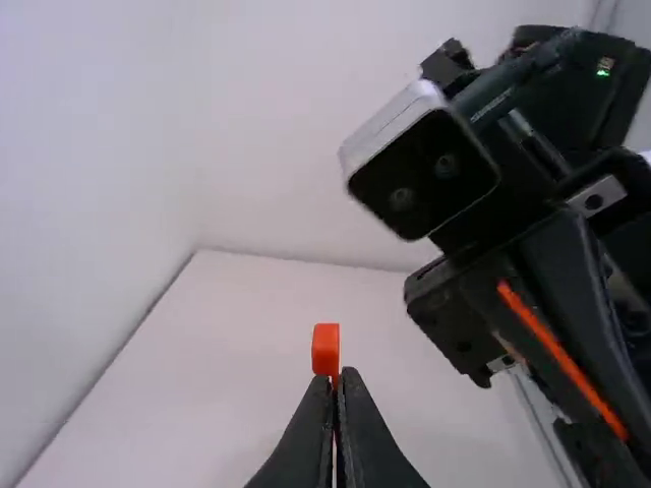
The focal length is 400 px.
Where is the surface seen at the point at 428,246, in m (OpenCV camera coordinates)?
(0.227, -0.003, 0.959)

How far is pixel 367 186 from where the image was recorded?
13.6 cm

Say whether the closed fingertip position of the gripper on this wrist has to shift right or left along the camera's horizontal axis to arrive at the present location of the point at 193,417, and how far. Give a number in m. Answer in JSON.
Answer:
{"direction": "left", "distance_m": 0.198}

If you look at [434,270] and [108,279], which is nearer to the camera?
[434,270]

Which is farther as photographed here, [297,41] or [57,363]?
[297,41]

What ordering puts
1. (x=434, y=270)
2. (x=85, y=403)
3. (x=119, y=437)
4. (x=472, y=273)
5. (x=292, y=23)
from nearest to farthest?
1. (x=472, y=273)
2. (x=434, y=270)
3. (x=119, y=437)
4. (x=85, y=403)
5. (x=292, y=23)

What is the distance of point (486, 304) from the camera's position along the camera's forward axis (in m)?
0.137

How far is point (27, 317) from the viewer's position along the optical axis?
18.06 inches

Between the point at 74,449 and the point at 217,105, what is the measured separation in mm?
666

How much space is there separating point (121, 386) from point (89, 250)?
208 millimetres

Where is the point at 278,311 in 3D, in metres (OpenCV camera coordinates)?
(-0.113, 0.128, 0.797)

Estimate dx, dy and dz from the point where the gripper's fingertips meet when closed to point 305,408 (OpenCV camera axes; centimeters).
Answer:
(-0.6, -0.5, -2.2)

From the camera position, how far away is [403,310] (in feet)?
2.776

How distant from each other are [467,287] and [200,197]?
0.895 meters

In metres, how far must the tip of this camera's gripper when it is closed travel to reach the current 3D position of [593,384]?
0.066

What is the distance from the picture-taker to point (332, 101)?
83.0 cm

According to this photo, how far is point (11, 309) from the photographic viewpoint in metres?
0.435

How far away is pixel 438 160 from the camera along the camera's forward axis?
133 mm

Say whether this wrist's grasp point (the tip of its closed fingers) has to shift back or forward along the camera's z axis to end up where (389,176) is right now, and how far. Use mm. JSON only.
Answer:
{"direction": "forward", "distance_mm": 40}

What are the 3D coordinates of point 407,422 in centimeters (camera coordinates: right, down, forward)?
(10.8, 26.0, 58.8)

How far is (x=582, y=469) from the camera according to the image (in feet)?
1.625

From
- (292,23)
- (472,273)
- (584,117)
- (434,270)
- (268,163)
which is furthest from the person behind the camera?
(268,163)

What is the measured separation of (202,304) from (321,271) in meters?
0.293

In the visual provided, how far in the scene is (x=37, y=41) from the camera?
1.417 feet

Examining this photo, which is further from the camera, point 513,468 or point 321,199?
point 321,199

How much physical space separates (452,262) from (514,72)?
7.6cm

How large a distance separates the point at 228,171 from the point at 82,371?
1.671 ft
